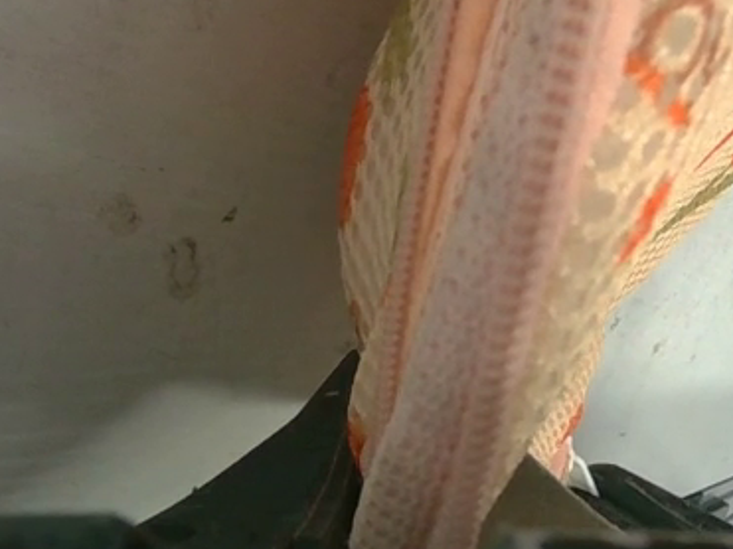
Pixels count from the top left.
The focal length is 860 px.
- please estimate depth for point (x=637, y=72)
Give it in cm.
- Depth: 6.4 cm.
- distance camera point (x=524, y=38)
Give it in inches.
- It's 2.4 in away.
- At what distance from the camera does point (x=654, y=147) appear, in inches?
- Somewhere near 2.8 in.
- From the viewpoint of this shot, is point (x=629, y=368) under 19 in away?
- Yes
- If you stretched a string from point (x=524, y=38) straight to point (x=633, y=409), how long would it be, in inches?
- That's roughly 12.3 in.
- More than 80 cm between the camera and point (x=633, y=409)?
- No
